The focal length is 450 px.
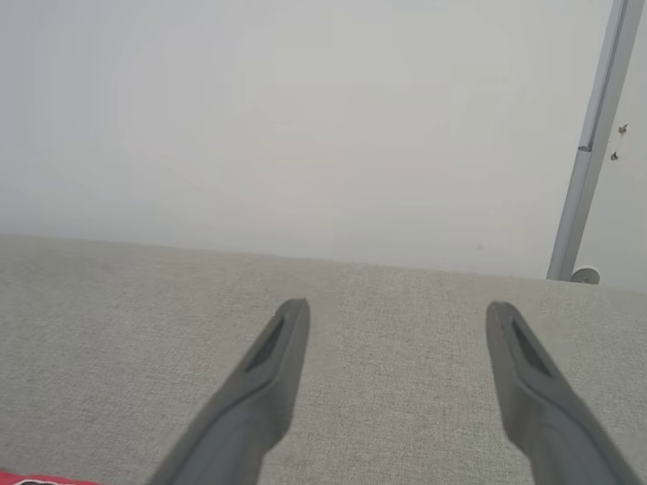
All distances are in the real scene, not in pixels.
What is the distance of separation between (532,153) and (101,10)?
562mm

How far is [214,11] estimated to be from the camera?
21.61 inches

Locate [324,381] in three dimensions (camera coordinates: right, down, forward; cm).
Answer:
(0.2, 10.1, 33.3)

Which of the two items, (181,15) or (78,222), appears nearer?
(181,15)

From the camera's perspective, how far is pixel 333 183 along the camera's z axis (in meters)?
0.62

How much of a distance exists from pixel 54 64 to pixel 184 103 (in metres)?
0.17

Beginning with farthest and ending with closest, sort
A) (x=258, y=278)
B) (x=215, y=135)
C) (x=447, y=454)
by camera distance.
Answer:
(x=215, y=135)
(x=258, y=278)
(x=447, y=454)

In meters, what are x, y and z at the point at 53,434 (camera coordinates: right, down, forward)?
(-0.171, 0.123, 0.311)

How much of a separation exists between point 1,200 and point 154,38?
0.37 meters

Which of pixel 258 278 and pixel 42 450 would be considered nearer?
pixel 42 450

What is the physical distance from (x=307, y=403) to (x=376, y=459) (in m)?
0.06

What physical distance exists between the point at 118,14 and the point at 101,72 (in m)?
0.08

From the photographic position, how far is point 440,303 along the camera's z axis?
413mm

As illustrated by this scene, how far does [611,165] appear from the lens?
1.976 feet

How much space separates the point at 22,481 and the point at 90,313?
7.53 inches

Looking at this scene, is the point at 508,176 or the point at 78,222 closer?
the point at 508,176

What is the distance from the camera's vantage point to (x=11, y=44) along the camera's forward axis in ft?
2.04

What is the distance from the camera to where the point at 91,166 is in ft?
2.25

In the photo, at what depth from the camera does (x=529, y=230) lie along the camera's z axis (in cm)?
59.7

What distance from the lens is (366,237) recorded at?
65.0 centimetres

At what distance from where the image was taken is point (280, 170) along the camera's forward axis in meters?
0.63

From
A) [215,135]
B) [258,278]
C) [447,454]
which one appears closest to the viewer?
[447,454]

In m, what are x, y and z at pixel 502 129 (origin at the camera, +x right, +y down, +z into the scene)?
(0.229, -0.144, 0.548)
